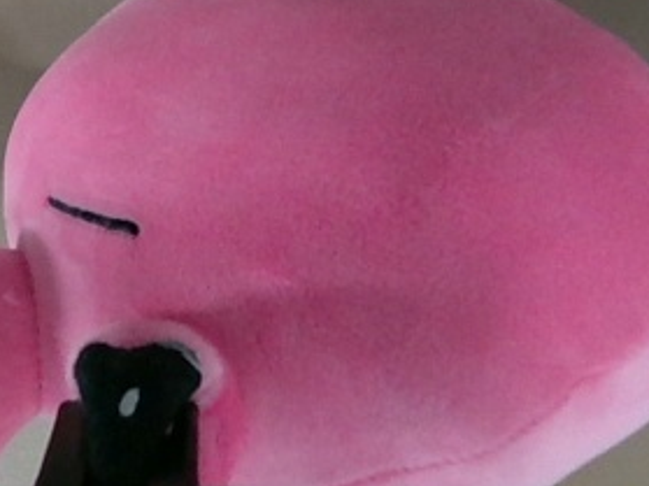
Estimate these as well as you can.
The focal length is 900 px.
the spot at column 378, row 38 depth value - 19.9cm
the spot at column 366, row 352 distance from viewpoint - 17.6cm
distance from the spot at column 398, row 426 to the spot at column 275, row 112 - 6.6cm
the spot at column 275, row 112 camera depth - 18.6cm
